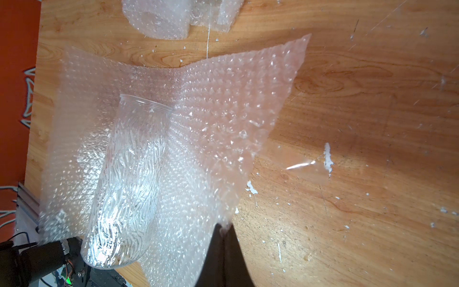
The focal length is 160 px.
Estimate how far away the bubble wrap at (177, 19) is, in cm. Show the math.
Physical span ≈ 14.0 cm
Edges: (128, 19), (234, 19)
Span in pixels = 234 - 128 = 106 px
Distance from the camera = focal length · physical span / span in pixels = 160 · 14.0 / 106 = 21.1 cm
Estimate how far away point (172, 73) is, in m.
0.242
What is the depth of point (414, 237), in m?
0.143
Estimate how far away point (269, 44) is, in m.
0.193
